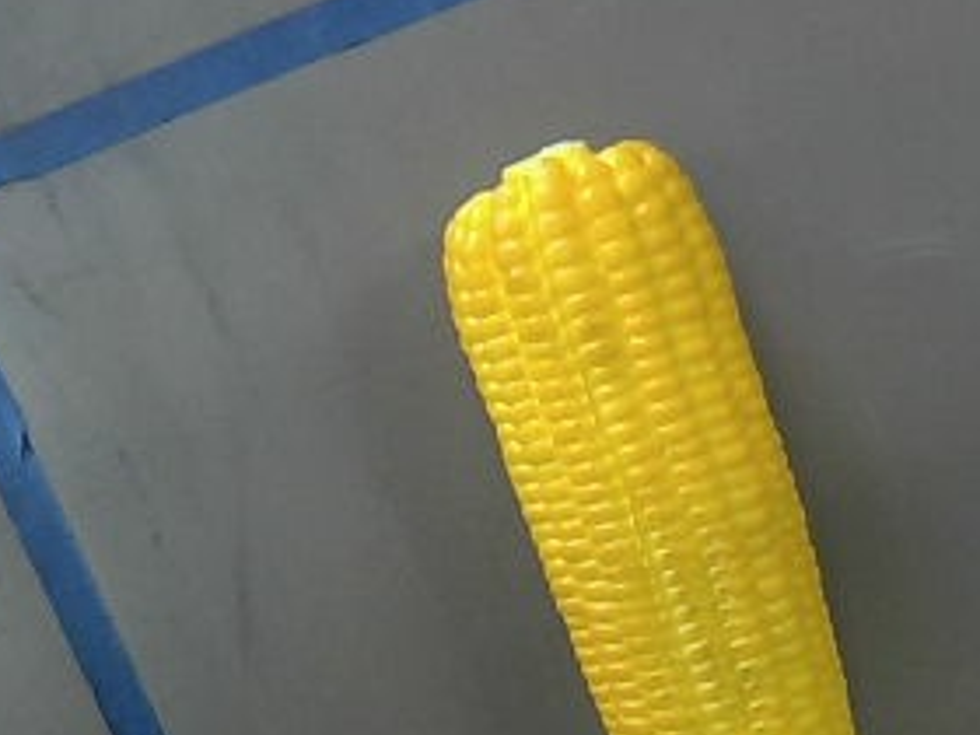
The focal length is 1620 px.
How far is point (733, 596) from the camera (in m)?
0.292
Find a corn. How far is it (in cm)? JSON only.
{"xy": [593, 299], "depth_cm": 28.1}
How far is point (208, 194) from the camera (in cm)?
31.8
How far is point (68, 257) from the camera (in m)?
0.318
